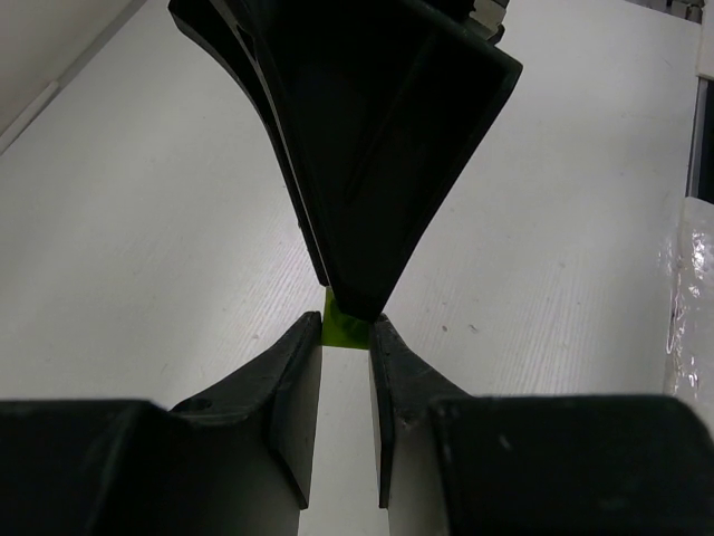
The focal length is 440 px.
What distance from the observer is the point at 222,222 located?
43.7cm

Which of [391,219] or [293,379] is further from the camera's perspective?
[391,219]

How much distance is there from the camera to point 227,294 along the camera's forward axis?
1.339 ft

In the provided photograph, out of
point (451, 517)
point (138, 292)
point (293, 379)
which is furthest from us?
point (138, 292)

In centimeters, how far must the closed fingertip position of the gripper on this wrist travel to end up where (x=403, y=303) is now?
27.0

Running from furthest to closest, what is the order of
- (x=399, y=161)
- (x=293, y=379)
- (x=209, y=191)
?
(x=209, y=191)
(x=399, y=161)
(x=293, y=379)

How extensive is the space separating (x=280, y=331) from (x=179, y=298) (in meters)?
0.100

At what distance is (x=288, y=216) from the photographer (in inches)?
17.49

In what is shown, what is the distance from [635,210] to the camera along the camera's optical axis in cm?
47.3

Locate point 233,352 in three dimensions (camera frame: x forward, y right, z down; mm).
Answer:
(387, -112, 69)

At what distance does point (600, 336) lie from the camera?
0.414m

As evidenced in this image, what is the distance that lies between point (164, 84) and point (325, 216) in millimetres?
484

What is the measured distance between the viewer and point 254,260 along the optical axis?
0.423m

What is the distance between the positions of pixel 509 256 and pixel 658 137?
0.263 m

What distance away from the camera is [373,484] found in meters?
0.352

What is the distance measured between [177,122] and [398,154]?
1.449 feet

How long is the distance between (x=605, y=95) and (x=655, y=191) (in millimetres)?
142

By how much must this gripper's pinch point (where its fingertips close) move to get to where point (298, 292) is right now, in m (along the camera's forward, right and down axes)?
(0.264, -0.052, 0.000)

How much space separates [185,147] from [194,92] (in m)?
0.081

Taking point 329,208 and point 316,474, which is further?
point 316,474

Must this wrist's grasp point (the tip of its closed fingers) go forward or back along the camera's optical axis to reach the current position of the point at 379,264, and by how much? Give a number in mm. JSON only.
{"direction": "back", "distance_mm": 21}

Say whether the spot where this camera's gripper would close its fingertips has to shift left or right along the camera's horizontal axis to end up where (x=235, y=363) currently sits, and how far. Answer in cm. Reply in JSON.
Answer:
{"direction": "left", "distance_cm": 10.4}

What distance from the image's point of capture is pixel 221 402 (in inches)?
2.93

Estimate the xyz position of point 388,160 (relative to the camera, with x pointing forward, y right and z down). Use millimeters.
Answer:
(122, 8, -32)

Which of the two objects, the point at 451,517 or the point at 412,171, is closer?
the point at 451,517

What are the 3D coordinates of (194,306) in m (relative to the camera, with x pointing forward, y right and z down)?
(0.402, -0.153, 0.030)

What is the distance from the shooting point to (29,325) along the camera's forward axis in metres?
0.386
